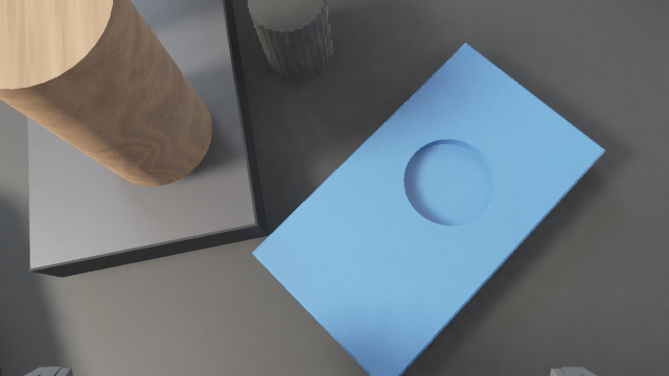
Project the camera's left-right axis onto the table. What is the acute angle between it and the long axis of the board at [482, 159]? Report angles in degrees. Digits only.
45

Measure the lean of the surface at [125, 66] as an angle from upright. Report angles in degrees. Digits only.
0

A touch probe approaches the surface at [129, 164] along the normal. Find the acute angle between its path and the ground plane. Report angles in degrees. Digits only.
0

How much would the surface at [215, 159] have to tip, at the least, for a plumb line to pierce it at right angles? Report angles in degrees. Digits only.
0

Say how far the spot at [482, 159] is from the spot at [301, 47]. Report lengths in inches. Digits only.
2

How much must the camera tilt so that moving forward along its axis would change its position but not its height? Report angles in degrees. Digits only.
73

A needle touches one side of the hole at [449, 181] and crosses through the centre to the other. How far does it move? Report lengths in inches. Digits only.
1

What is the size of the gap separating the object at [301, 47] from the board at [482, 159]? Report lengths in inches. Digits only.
1

